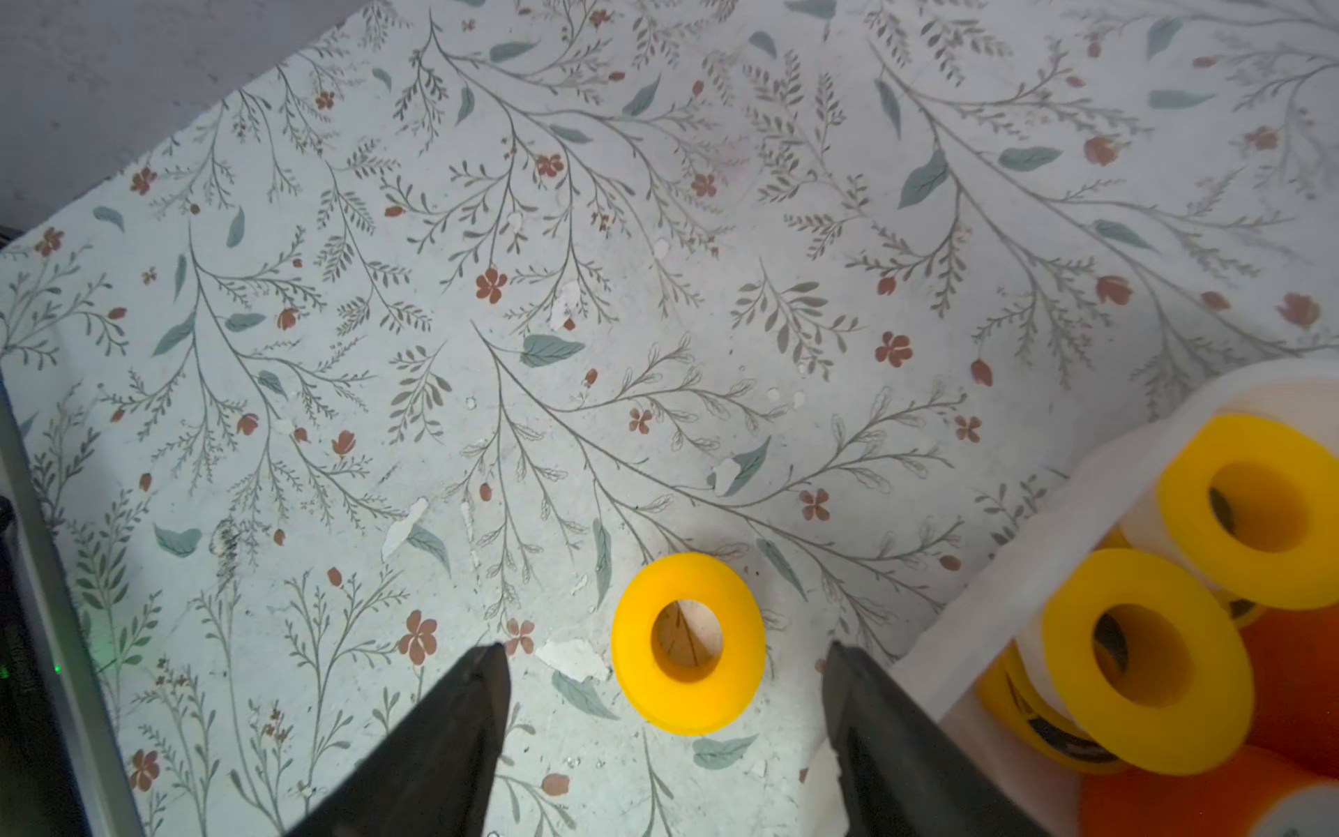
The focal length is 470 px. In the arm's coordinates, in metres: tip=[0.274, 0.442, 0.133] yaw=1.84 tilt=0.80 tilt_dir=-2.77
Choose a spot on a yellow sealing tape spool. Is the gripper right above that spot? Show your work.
Yellow sealing tape spool: at (690, 699)
Going straight down, the gripper lands at: (693, 628)
Offset right in the image ≈ 0.000 m
Offset up in the image ≈ -0.021 m
Image right, in the arm's axes = (cos(yaw), sin(yaw)) = (cos(1.84), sin(1.84)) = (-0.266, 0.964)
Image up, in the arm's axes = (-sin(yaw), cos(yaw)) = (-0.964, -0.266)
Move = offset right × image right + offset up × image up = 0.000 × (-0.266, 0.964) + (-0.021) × (-0.964, -0.266) = (0.020, 0.006) m
New position = tip + move = (0.274, 0.442) + (0.020, 0.006) = (0.294, 0.448) m
Length of the move = √(0.020² + 0.006²) = 0.021 m
Lined up (within 0.02 m)? 0.021 ≥ 0.02, so no
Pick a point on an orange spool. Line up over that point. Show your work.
Orange spool: at (1123, 803)
Going straight down, the gripper lands at: (693, 628)
Offset right in the image ≈ 0.144 m
Offset up in the image ≈ -0.048 m
Image right, in the arm's axes = (cos(yaw), sin(yaw)) = (cos(1.84), sin(1.84)) = (-0.266, 0.964)
Image up, in the arm's axes = (-sin(yaw), cos(yaw)) = (-0.964, -0.266)
Move = offset right × image right + offset up × image up = 0.144 × (-0.266, 0.964) + (-0.048) × (-0.964, -0.266) = (0.008, 0.152) m
New position = tip + move = (0.274, 0.442) + (0.008, 0.152) = (0.282, 0.594) m
Length of the move = √(0.008² + 0.152²) = 0.152 m
Lined up already (within 0.02 m)? 0.152 ≥ 0.02, so no
